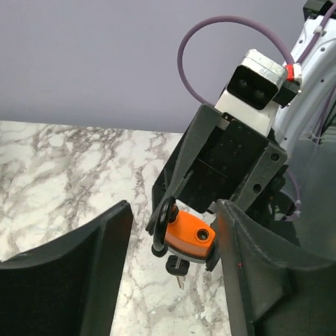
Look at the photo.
Can you tell me the distance from the gripper's fingers to the padlock at (x=189, y=238)? No need to be exact. Spell it out.
two inches
